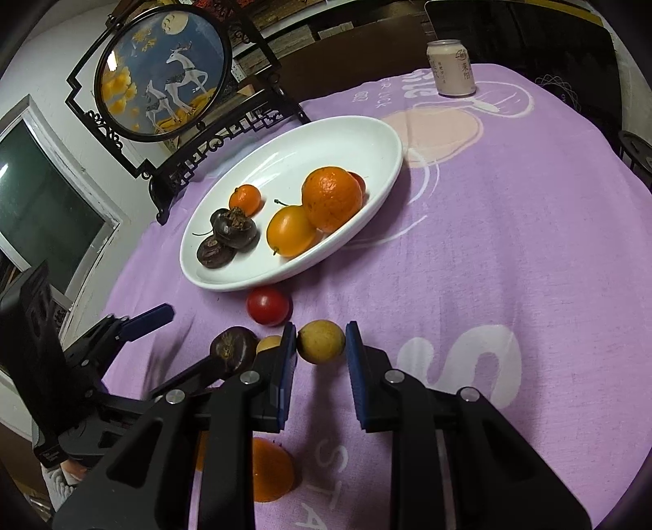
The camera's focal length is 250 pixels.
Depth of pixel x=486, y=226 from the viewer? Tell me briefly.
Pixel x=486, y=226 appears at a camera distance of 5.6 inches.
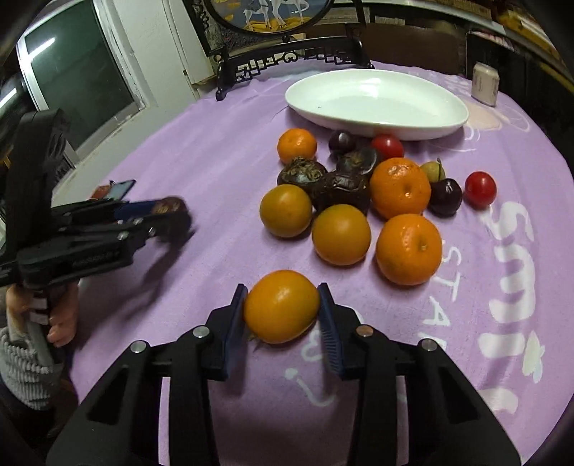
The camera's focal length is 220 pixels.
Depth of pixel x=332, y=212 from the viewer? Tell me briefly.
Pixel x=332, y=212 appears at a camera distance of 4.9 inches.
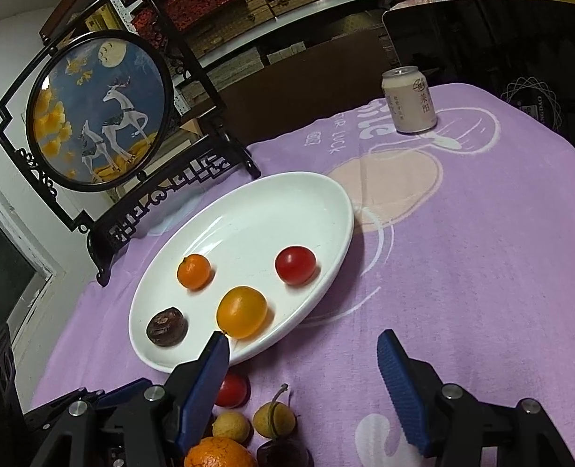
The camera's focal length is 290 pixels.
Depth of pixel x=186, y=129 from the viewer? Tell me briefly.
Pixel x=186, y=129 appears at a camera distance of 45.5 inches.
